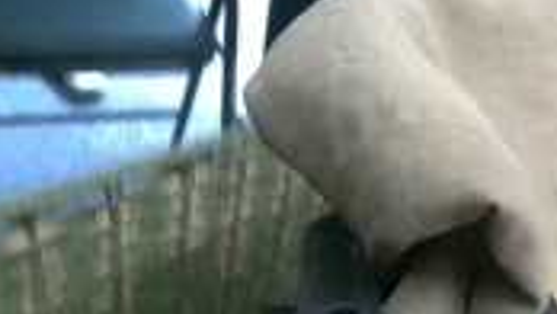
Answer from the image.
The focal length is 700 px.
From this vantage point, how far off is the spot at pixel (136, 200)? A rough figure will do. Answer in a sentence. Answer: The depth at the spot at pixel (136, 200) is 9 in.
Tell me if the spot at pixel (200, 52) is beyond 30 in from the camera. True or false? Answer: true
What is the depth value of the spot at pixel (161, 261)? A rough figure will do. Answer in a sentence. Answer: The camera sees the spot at pixel (161, 261) at a depth of 10 in.
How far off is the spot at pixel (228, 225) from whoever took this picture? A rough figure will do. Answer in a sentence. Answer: Relative to the camera, the spot at pixel (228, 225) sits at a depth of 11 in.
